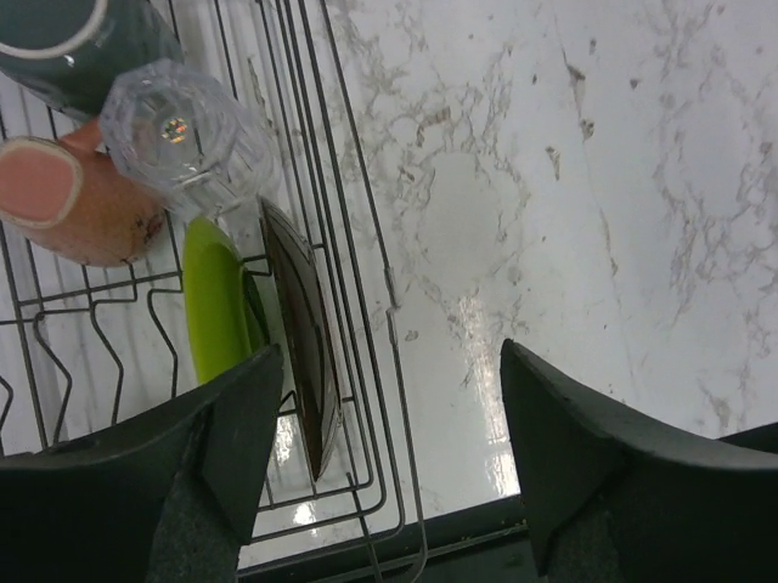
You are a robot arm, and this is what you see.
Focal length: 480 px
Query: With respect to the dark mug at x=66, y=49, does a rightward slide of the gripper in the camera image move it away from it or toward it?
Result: Away from it.
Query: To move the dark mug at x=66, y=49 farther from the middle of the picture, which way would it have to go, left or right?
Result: Left.
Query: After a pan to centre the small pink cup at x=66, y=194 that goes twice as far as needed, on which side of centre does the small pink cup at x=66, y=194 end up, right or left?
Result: Right.
